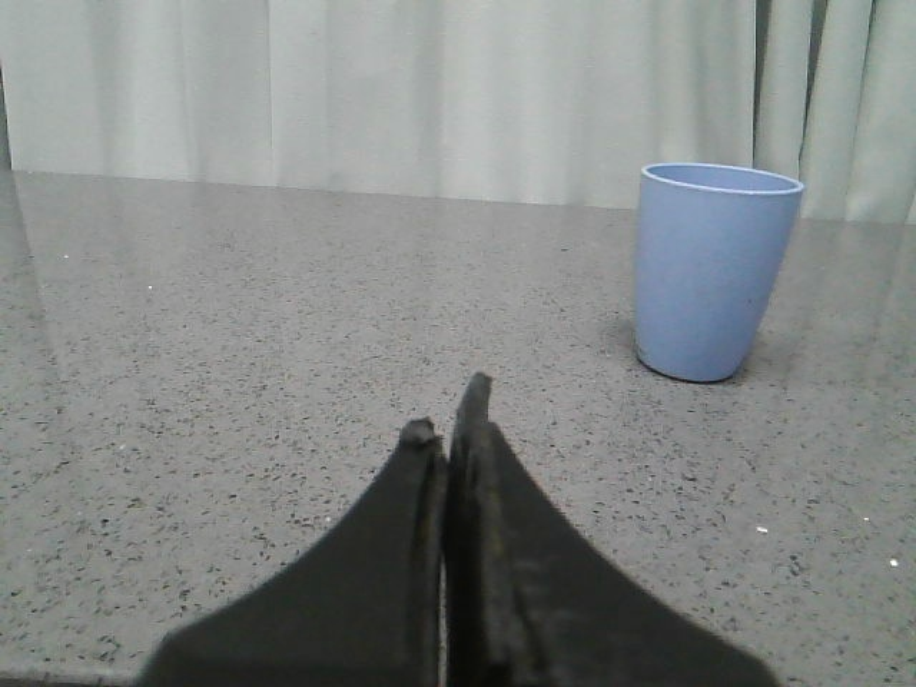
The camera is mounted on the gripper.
1. Need depth of the blue cup from the camera. Use a full sentence.
In camera coordinates, the blue cup has a depth of 0.340 m.
